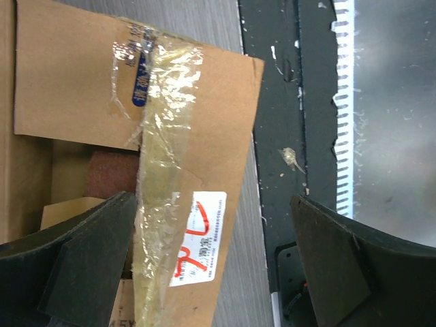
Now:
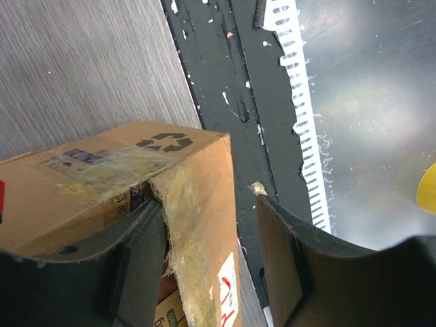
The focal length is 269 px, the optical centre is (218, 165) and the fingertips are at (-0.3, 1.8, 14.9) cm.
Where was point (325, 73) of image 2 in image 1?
[371, 50]
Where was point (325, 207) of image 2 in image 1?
[351, 192]
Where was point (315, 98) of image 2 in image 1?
[358, 72]
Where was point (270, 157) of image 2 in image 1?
[306, 123]
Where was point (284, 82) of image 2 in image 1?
[331, 48]
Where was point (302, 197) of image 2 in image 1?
[330, 174]
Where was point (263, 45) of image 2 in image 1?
[318, 6]
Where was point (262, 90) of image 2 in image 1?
[309, 53]
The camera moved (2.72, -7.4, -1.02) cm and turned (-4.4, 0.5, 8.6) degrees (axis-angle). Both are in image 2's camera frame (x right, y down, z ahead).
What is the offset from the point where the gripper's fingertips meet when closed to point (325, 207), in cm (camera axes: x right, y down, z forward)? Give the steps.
Same point in image 1: (351, 192)
Lens distortion: small
With the camera's turn undone = (351, 192) rotated by (4.4, -0.5, -8.6) degrees = (349, 151)
Shift in y = 151 − 207 = -56 px
Pixels from centre = 151 − 165 = -14 px
Depth = (focal length × move down − pixels from centre × move ahead) / shift = (269 × (-7.4) − (-14) × (-1.02)) / (-56) = (-1990.6 − 14.28) / (-56) = -2004.88 / (-56) = 35.8 cm
Right of the camera ≈ 14.3 cm
Down from the camera ≈ 5.7 cm
From the fingertips = (right, down, depth) − fingertips = (14.3, 5.7, 35.8) − (-0.3, 1.8, 14.9) = (14.6, 3.9, 20.9) cm
If I closed now, would that point be between the fingertips? no
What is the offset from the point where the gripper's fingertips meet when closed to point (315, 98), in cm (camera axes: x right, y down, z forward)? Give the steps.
Same point in image 1: (358, 72)
Lens distortion: small
With the camera's turn undone = (358, 72) rotated by (4.4, -0.5, -8.6) degrees = (342, 28)
Shift in y = 28 − 98 = -70 px
Pixels from centre = 28 − 165 = -137 px
Depth = (focal length × move down − pixels from centre × move ahead) / shift = (269 × (-7.4) − (-137) × (-1.02)) / (-70) = (-1990.6 − 139.74) / (-70) = -2130.34 / (-70) = 30.4 cm
Right of the camera = (x − centre x) × depth / focal length = (315 − 218) × 30.4 / 269 = 11.0 cm
Down from the camera = (y − centre y) × depth / focal length = (98 − 165) × 30.4 / 269 = -7.6 cm
From the fingertips = (right, down, depth) − fingertips = (11.0, -7.6, 30.4) − (-0.3, 1.8, 14.9) = (11.3, -9.4, 15.5) cm
If I closed now, would that point be between the fingertips? no
